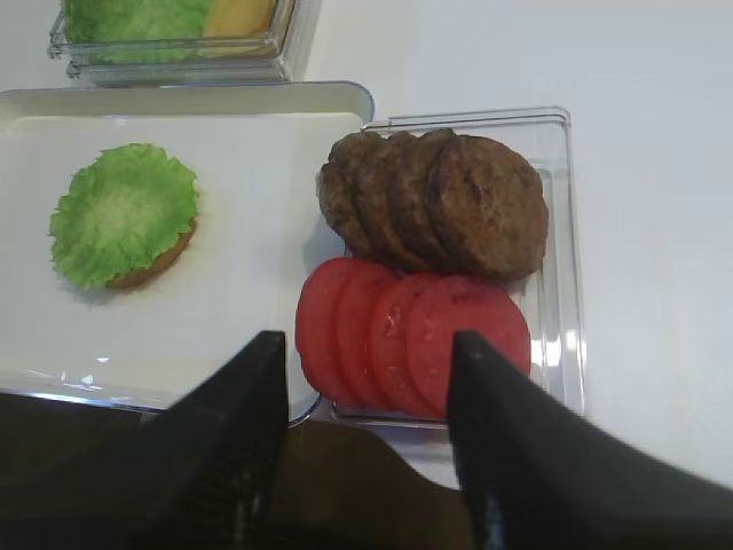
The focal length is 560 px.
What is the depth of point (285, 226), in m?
0.409
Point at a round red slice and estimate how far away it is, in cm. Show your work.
Pixel: (387, 325)
Endpoints: (403, 410), (404, 278)
Size in the image = √((404 - 403)² + (410 - 278)²) = 132 px
Actual size ≈ 7.4 cm
Depth = focal length · actual size / size in the image = 560 · 7.4 / 132 = 31.4 cm
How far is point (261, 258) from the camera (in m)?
0.402
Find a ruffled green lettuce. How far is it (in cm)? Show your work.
Pixel: (128, 206)
Endpoints: (59, 271), (177, 160)
Size in the image = √((177 - 59)² + (271 - 160)²) = 162 px
Actual size ≈ 11.6 cm
Depth = focal length · actual size / size in the image = 560 · 11.6 / 162 = 40.1 cm
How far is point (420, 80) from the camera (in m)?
0.438
